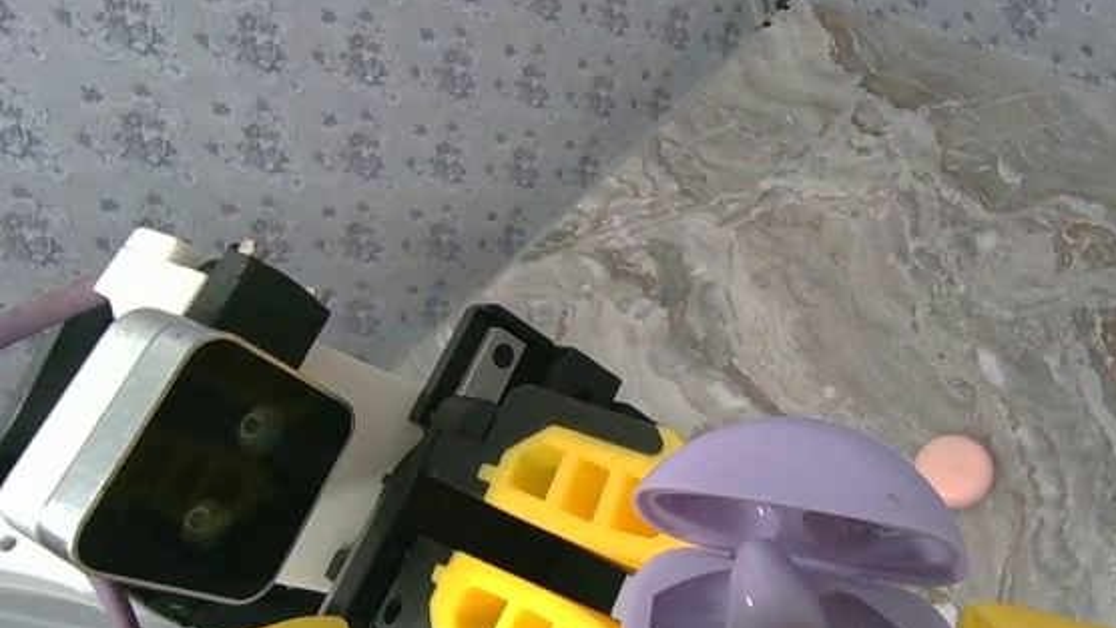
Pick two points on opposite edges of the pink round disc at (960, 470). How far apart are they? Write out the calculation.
Real span ≈ 4.6 cm
Opposite edges: (935, 439), (982, 497)
Span in pixels = √((982 - 935)² + (497 - 439)²) = 75 px
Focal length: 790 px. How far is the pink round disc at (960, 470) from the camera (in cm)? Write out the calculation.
Distance = focal length × real span / span in pixels = 790 × 4.6 / 75 = 48.5 cm
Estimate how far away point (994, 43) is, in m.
0.717
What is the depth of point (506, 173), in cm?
83.1
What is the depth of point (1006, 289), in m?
0.578
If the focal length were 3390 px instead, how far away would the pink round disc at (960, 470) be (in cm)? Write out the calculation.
Distance = focal length × real span / span in pixels = 3390 × 4.6 / 75 = 207.9 cm
